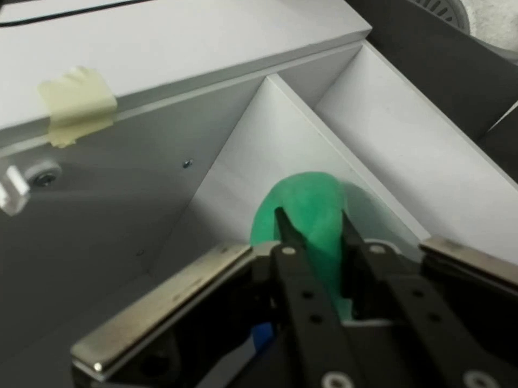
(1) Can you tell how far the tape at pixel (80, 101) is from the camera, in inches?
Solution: 5.4 in
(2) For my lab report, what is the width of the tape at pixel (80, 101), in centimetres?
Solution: 2.3 cm
